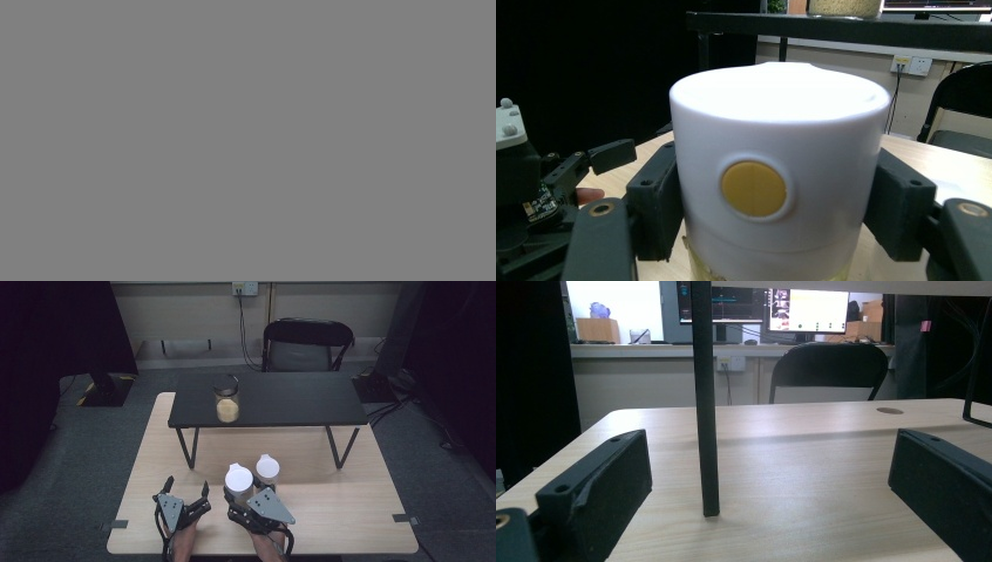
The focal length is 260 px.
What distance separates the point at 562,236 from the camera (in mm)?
147

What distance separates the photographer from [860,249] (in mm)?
271

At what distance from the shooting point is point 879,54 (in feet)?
4.45

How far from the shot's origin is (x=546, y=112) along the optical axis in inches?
40.38

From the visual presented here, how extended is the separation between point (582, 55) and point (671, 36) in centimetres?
47.4

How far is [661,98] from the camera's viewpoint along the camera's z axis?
1.44 meters

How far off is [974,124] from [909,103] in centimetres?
28.7

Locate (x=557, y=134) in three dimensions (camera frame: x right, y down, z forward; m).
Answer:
(-0.781, -0.025, 1.082)

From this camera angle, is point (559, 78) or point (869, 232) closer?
point (869, 232)

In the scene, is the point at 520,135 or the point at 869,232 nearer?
the point at 520,135

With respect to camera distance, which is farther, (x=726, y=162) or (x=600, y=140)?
(x=600, y=140)

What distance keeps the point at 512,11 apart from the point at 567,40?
0.17m

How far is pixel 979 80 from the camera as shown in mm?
703

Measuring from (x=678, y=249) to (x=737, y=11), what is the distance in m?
1.35

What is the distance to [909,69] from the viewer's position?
1.30 metres

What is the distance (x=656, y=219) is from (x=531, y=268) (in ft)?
0.39

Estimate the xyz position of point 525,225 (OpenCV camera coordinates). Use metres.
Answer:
(-0.124, 0.048, 0.146)

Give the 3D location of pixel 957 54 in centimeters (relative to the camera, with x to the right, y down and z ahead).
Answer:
(99.0, -39.9, 118.4)

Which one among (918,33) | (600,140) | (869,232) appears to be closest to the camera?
(918,33)

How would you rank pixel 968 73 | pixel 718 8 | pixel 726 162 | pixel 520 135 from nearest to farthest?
pixel 726 162, pixel 520 135, pixel 968 73, pixel 718 8

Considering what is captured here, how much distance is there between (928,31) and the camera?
16.2cm

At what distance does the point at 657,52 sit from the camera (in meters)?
1.35

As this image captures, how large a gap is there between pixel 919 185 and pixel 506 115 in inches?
7.96
